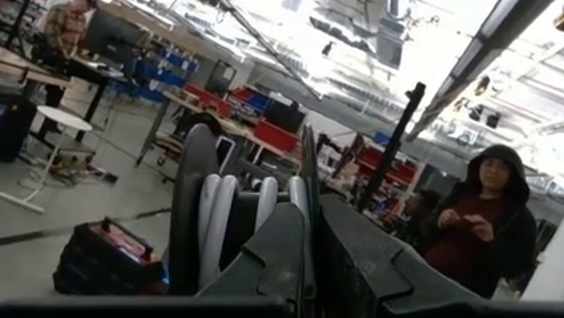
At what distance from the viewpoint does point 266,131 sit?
505.3cm

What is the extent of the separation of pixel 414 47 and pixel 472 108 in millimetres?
1083

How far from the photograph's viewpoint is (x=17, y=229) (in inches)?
109.46

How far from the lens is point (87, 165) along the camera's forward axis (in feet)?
14.937

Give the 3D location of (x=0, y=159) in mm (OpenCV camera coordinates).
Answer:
(-2451, 1, 3650)

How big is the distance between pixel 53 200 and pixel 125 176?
158.3 cm

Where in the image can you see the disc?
[189, 209]

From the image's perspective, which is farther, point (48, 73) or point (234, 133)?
point (234, 133)

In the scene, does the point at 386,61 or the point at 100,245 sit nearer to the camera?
the point at 100,245

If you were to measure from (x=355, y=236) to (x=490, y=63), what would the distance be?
3.533 meters

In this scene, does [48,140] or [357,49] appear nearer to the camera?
[48,140]

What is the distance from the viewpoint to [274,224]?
0.087 meters

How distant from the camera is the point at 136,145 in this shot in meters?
5.822

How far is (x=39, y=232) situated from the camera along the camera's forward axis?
2.897m

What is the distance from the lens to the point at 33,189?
136.81 inches

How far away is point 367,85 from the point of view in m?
5.376

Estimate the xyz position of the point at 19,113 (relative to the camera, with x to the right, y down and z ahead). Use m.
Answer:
(-2.283, -0.392, 3.635)

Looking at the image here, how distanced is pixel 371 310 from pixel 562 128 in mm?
5728
